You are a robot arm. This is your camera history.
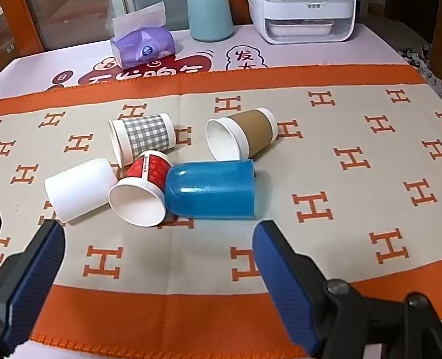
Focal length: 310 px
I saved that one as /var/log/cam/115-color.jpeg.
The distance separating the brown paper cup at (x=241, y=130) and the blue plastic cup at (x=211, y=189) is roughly 9.3 centimetres.
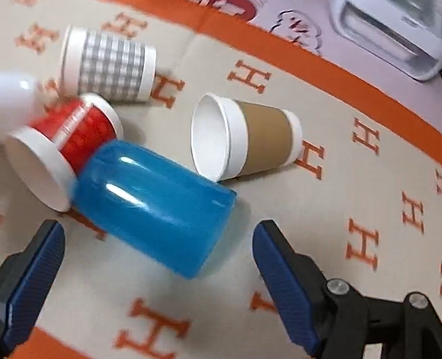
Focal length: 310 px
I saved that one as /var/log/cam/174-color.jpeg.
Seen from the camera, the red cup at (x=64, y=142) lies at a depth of 18.6 centimetres.
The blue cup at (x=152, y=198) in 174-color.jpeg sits 19.5 centimetres from the camera.
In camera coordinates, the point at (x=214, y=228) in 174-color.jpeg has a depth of 19.4 centimetres.
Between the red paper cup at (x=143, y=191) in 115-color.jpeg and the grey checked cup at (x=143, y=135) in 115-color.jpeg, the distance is 10.0 centimetres.
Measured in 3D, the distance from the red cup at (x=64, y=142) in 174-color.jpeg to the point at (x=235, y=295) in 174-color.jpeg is 17.3 centimetres.
